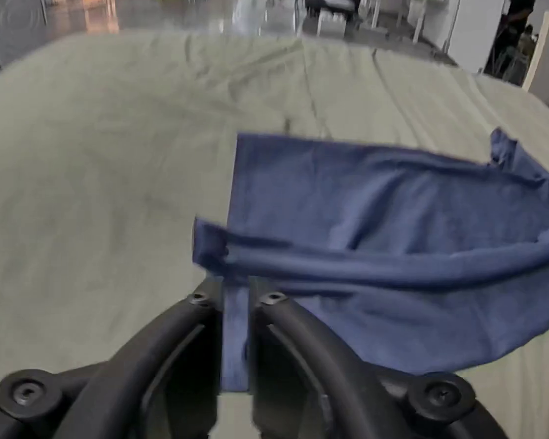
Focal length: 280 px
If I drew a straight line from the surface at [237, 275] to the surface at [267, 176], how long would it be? 13.6 centimetres.
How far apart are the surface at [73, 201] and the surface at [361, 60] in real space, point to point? 74.0 centimetres.
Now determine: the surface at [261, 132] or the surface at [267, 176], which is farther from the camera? The surface at [261, 132].
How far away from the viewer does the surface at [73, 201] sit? 25.4 centimetres.
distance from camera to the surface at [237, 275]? 21.3 centimetres.
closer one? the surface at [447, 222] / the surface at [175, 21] The surface at [447, 222].
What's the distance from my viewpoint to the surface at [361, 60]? 65.9 centimetres.
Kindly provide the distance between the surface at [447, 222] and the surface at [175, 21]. 381.4 centimetres.
